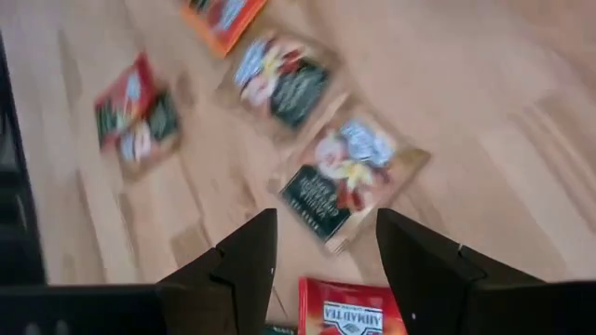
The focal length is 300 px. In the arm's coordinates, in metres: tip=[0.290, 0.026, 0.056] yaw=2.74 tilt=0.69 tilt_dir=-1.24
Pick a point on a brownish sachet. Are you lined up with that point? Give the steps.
Brownish sachet: pixel (349, 181)
Where the gripper would land if it went straight down: (380, 216)
Offset right in the picture ≈ -0.017 m
Offset up in the picture ≈ 0.020 m
Picture right, in the arm's axes = (cos(yaw), sin(yaw)) = (cos(2.74), sin(2.74)) = (-0.920, 0.391)
Picture up, in the arm's axes = (-sin(yaw), cos(yaw)) = (-0.391, -0.920)
Move = offset right × picture right + offset up × picture up = -0.017 × (-0.920, 0.391) + 0.020 × (-0.391, -0.920) = (0.008, -0.025) m
Target = tip + move = (0.290, 0.026) + (0.008, -0.025) = (0.298, 0.001) m
Length of the move = √(0.008² + (-0.025)²) = 0.026 m
Lined up (within 0.02 m)? 0.026 ≥ 0.02, so no
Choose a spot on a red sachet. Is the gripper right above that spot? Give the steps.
Red sachet: pixel (346, 314)
Where the gripper would land if it went straight down: (380, 216)
Offset right in the picture ≈ -0.019 m
Offset up in the picture ≈ -0.054 m
Picture right, in the arm's axes = (cos(yaw), sin(yaw)) = (cos(2.74), sin(2.74)) = (-0.920, 0.391)
Picture up, in the arm's axes = (-sin(yaw), cos(yaw)) = (-0.391, -0.920)
Move = offset right × picture right + offset up × picture up = -0.019 × (-0.920, 0.391) + (-0.054) × (-0.391, -0.920) = (0.039, 0.042) m
Target = tip + move = (0.290, 0.026) + (0.039, 0.042) = (0.329, 0.068) m
Length of the move = √(0.039² + 0.042²) = 0.057 m
Lined up (within 0.02 m)? 0.057 ≥ 0.02, so no
